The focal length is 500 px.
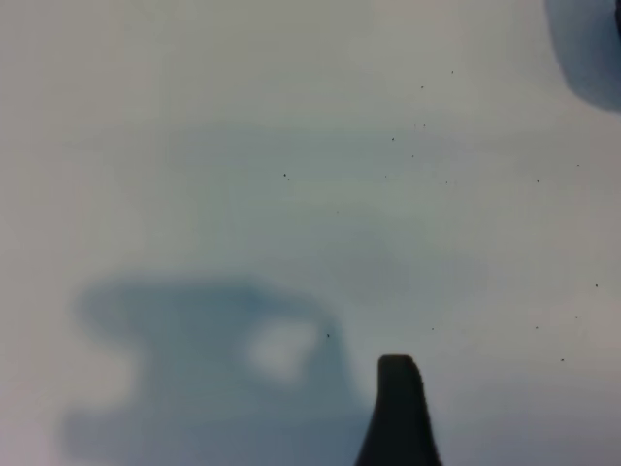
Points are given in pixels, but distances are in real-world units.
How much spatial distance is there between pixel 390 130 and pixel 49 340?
22.5 cm

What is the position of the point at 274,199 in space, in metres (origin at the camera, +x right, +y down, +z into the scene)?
(-0.025, -0.012, 0.294)

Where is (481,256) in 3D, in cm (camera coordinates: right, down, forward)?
(9.2, 2.1, 28.1)

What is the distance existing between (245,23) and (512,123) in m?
0.195

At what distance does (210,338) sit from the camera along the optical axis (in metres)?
0.260

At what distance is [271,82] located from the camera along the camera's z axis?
332mm

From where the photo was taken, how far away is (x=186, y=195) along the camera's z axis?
0.966ft

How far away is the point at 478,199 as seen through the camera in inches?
11.68

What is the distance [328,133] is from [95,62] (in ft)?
0.539

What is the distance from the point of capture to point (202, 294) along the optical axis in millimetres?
269

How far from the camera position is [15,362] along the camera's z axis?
25.3cm

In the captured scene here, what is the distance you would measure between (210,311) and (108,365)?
56mm

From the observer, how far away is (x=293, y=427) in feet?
0.796

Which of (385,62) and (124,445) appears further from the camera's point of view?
(385,62)

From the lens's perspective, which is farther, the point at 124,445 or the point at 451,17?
the point at 451,17

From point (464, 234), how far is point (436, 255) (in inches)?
0.86

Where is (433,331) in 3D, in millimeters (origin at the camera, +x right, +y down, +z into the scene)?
(61, 58, 263)

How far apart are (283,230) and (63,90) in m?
0.175

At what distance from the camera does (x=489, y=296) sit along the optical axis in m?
0.271

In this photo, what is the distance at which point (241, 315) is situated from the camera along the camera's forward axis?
26.5cm
